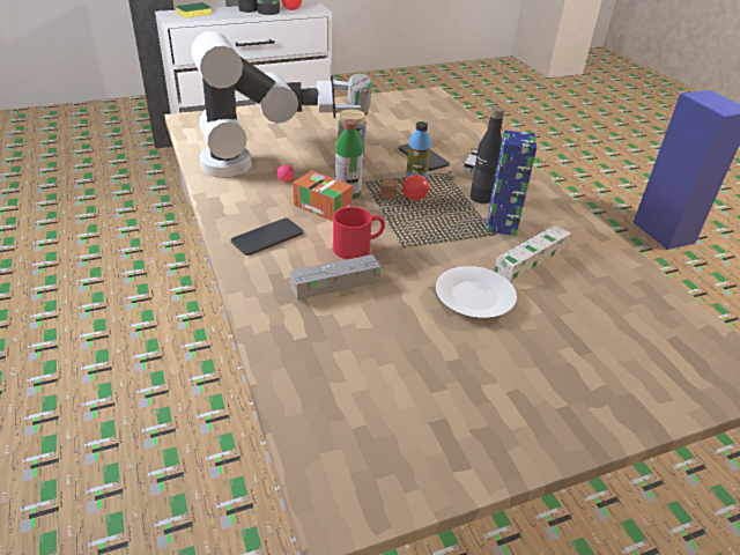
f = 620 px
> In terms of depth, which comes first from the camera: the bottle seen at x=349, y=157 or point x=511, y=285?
That's point x=511, y=285.
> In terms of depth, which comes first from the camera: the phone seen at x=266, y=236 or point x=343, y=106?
That's the phone seen at x=266, y=236.
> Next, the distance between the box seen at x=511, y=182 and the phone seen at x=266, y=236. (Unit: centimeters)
Roughly 54 cm.
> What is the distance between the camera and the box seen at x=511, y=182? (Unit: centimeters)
134 cm.
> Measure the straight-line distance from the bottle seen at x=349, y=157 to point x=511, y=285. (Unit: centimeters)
Around 48 cm.
